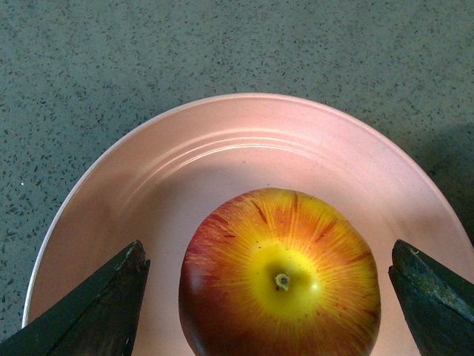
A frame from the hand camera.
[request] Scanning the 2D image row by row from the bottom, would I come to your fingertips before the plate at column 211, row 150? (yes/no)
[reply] Yes.
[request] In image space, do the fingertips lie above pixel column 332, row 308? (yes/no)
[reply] Yes.
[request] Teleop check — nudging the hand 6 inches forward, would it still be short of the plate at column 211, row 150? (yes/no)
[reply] No.
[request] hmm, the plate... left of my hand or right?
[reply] From what I can see, left.
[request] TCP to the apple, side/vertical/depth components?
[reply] About 0.1 inches right, 0.0 inches down and 0.6 inches back.
